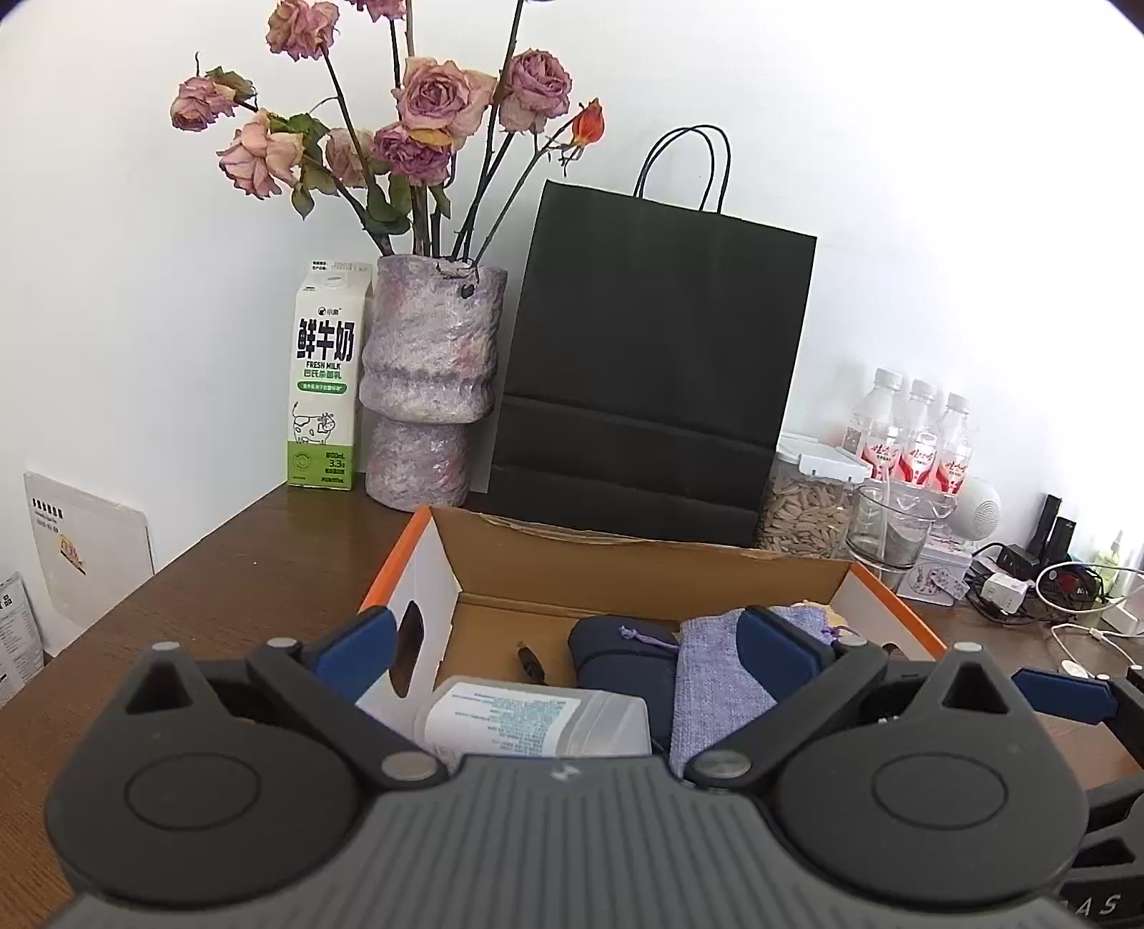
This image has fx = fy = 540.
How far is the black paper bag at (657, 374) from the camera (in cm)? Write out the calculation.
Physical size ≈ 25.4 cm
Endpoints: (509, 345), (787, 400)
Size in pixels = √((787 − 509)² + (400 − 345)²) = 283 px
Distance = focal length × physical size ÷ size in pixels = 540 × 25.4 ÷ 283 = 48.5 cm
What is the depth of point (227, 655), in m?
0.261
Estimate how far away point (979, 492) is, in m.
0.535
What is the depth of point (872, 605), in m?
0.338
